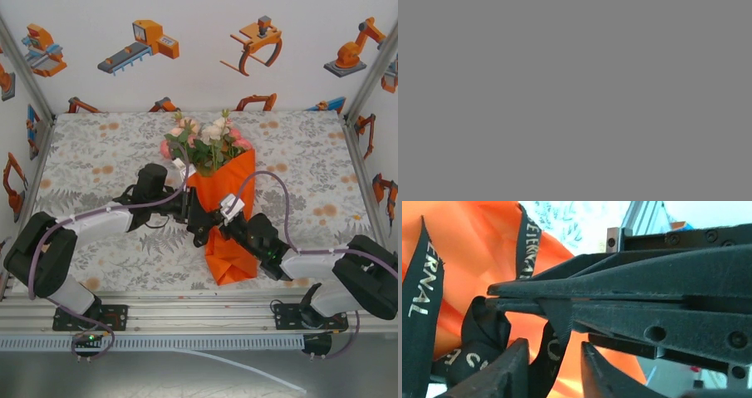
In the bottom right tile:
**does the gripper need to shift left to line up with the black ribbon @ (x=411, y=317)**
Yes.

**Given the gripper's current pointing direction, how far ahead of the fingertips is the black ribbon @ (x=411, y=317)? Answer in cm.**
Approx. 1.8 centimeters.

